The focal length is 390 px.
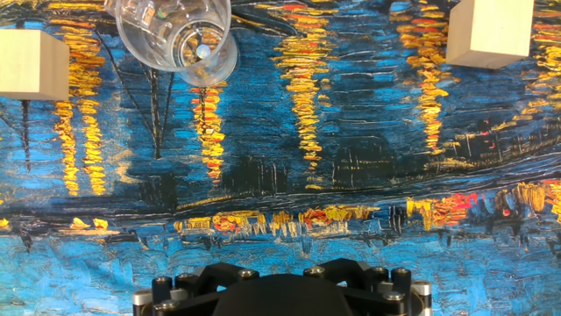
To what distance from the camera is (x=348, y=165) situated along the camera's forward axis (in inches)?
17.56

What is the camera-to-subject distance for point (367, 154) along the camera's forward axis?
1.463 ft

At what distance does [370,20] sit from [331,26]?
1.71 inches

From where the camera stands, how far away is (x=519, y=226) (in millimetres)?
450

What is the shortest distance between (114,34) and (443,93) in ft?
1.22

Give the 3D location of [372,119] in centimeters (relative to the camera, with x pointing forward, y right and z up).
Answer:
(44.5, 9.9, 4.9)

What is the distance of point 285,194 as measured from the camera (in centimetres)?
44.4

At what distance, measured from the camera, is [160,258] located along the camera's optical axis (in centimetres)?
44.6

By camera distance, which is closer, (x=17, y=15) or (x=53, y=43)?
(x=53, y=43)

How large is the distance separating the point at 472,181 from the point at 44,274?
0.49 metres

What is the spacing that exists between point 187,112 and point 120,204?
12.7 centimetres

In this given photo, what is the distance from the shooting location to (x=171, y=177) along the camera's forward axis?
1.454 ft

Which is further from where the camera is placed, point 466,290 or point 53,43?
point 466,290

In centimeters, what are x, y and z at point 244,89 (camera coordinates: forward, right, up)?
(44.3, -4.4, 8.3)

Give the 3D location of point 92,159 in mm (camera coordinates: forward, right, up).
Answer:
(441, -213, 5)

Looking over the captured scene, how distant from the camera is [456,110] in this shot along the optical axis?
1.465ft

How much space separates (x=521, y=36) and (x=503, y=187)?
16.3cm

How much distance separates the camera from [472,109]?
44.7 centimetres

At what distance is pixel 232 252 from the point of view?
17.60 inches

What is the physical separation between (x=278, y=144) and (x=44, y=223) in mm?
275
